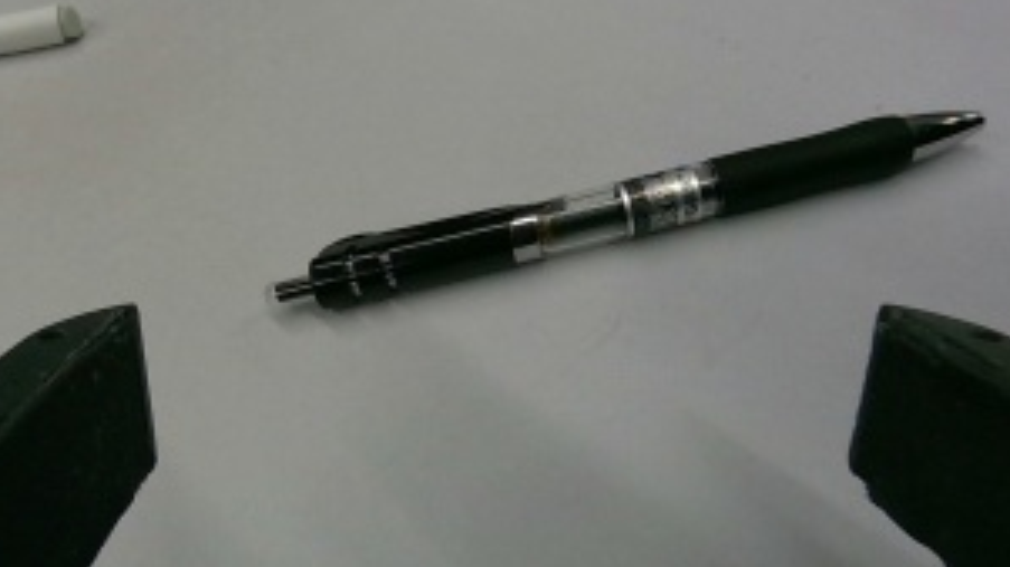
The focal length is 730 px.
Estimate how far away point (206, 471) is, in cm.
14.3
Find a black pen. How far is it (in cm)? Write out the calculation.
Pixel: (629, 206)
Edges: (623, 181), (635, 237)
Apparent size = sqrt((635 - 623)^2 + (237 - 181)^2) = 57 px
Physical size ≈ 1.2 cm
Distance from the camera = focal length * physical size / apparent size = 730 * 1.2 / 57 = 15.4 cm
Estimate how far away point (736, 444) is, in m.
0.124
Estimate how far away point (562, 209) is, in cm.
15.1
